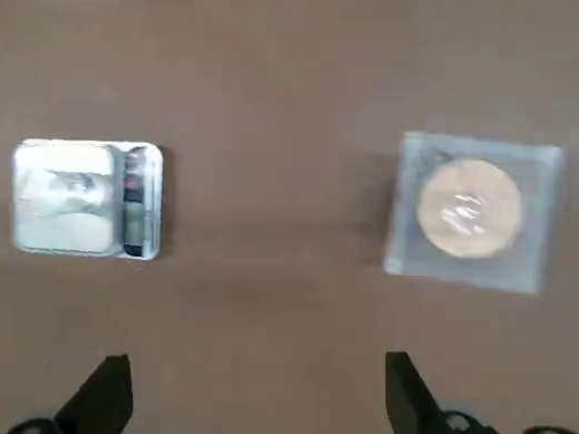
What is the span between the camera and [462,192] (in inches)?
14.37

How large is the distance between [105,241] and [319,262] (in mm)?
271

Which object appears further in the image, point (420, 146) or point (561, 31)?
point (561, 31)

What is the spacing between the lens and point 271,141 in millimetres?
530

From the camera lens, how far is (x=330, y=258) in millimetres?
526

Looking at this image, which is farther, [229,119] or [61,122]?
[61,122]

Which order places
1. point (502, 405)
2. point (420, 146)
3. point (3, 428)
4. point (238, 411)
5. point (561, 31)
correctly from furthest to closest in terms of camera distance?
point (3, 428) → point (238, 411) → point (502, 405) → point (561, 31) → point (420, 146)

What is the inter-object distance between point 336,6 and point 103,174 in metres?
0.352

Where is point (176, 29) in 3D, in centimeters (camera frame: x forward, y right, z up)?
(54.2, -14.4, 24.0)

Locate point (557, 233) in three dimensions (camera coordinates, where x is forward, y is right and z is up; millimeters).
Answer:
(476, 296, -18)

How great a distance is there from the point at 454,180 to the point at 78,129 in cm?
48.3

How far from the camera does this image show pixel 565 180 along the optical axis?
18.52 inches

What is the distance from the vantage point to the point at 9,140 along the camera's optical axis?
1.968ft

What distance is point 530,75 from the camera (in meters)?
0.468

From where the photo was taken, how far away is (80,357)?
23.75 inches

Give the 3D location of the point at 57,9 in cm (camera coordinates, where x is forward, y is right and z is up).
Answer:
(57.1, -31.4, 28.2)

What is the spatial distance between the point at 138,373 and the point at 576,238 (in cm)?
56.4

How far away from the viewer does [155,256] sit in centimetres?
56.2

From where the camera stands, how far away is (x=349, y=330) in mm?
529

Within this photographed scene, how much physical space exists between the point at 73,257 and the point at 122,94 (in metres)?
0.234

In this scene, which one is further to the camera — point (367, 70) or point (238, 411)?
point (238, 411)

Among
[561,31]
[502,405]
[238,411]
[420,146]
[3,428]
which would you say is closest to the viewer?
[420,146]

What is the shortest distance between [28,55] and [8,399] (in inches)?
19.56
